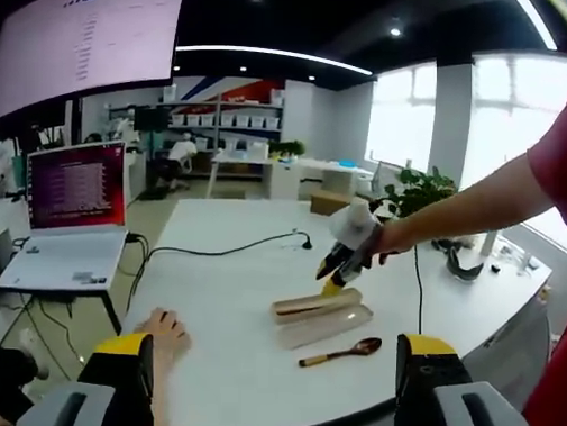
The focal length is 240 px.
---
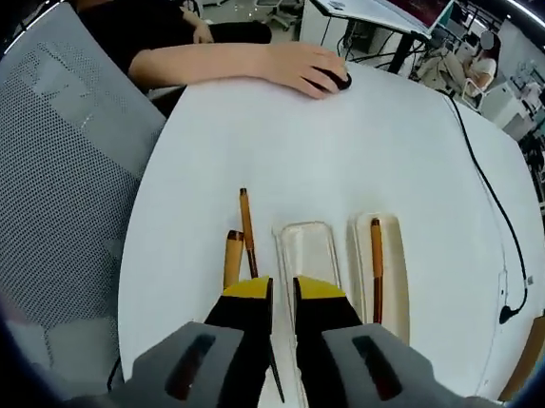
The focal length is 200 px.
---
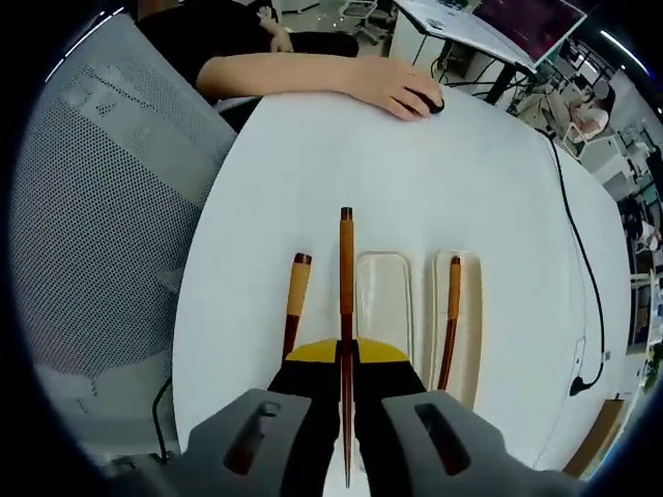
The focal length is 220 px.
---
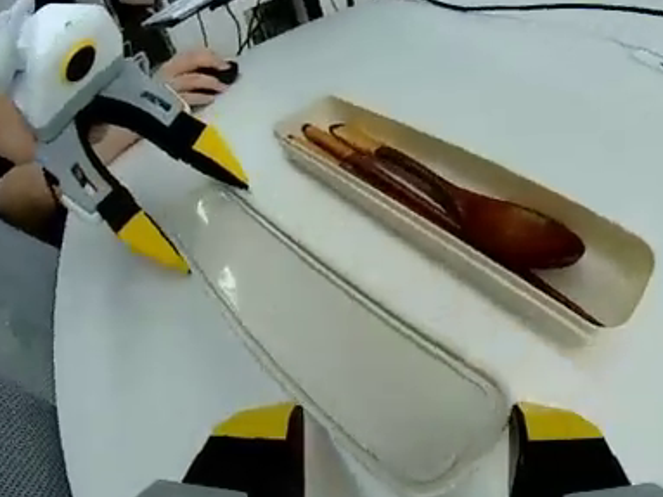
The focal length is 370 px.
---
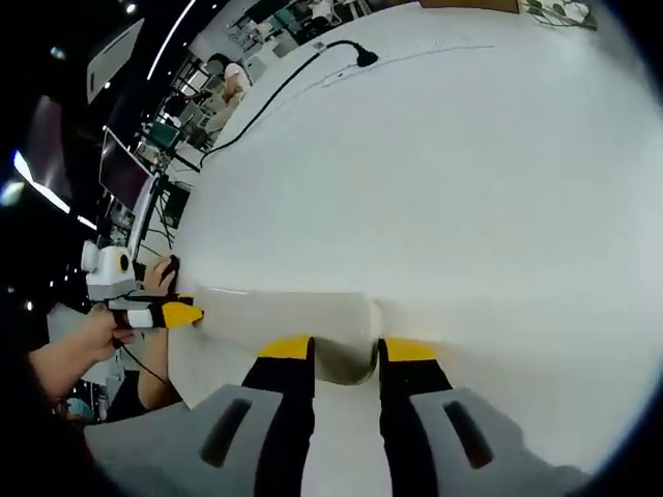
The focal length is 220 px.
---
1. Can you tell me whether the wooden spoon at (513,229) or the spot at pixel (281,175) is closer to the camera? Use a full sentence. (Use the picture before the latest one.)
Between the wooden spoon at (513,229) and the spot at pixel (281,175), the lens is nearest to the wooden spoon at (513,229).
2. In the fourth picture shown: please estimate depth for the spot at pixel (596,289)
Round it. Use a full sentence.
By my estimate, the spot at pixel (596,289) is 0.1 meters from the camera.
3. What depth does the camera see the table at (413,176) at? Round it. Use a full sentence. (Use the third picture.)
The table at (413,176) is at a depth of 0.2 meters.
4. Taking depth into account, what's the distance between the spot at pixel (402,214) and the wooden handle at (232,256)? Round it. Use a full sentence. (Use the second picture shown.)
Going straight from the spot at pixel (402,214) to the wooden handle at (232,256) covers 0.2 meters.
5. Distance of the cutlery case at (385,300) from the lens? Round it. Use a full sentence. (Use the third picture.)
The camera is separated from the cutlery case at (385,300) by 0.2 meters.
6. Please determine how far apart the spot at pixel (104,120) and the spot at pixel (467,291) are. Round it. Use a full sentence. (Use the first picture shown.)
Measured point to point, the spot at pixel (104,120) and the spot at pixel (467,291) are 7.2 meters apart.
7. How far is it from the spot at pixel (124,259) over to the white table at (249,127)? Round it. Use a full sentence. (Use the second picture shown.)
Measured in 3D, the distance from the spot at pixel (124,259) to the white table at (249,127) is 0.2 meters.
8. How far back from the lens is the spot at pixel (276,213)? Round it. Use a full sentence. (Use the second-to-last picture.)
The distance from the camera to the spot at pixel (276,213) is 0.2 meters.
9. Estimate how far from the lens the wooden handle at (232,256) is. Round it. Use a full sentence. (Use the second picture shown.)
The wooden handle at (232,256) appears at a camera distance of 0.2 meters.
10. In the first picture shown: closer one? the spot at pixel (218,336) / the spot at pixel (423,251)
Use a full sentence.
The spot at pixel (218,336) and the spot at pixel (423,251) differ in depth, and the closer of them is the spot at pixel (218,336).
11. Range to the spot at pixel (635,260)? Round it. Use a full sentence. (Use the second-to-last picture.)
By my estimate, the spot at pixel (635,260) is 0.1 meters from the camera.
